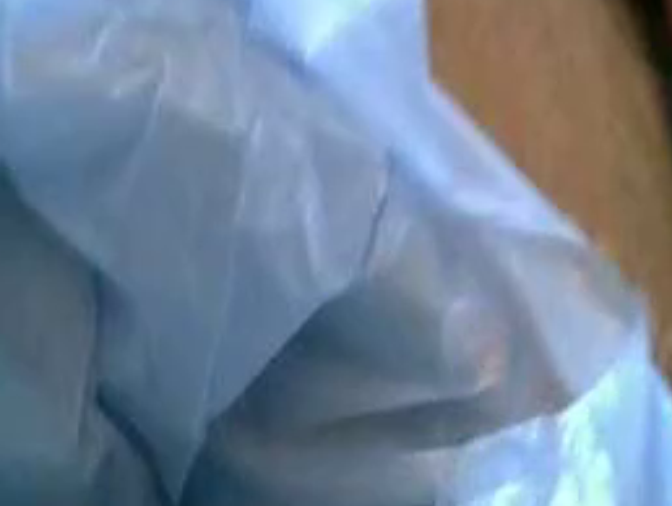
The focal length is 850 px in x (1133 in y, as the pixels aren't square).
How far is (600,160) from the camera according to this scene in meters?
0.832

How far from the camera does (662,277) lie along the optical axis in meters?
0.815

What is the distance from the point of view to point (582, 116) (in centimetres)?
84.5

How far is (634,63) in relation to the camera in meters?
0.934

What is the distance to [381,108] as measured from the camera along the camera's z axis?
0.244 metres
